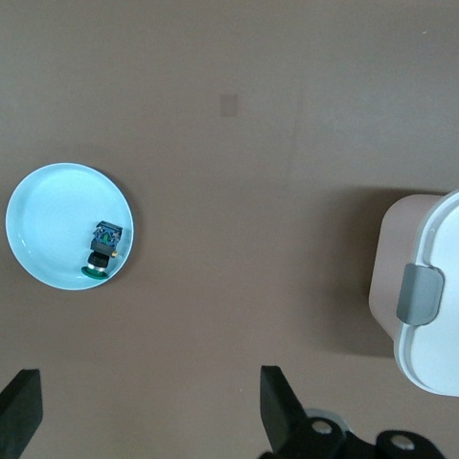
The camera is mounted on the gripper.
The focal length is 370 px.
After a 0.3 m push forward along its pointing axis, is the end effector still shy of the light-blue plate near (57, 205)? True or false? true
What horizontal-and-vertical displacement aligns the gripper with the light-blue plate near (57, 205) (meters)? 0.164 m to the left and 0.069 m up
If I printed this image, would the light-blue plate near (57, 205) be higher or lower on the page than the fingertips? higher
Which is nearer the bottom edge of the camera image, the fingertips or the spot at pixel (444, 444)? the spot at pixel (444, 444)
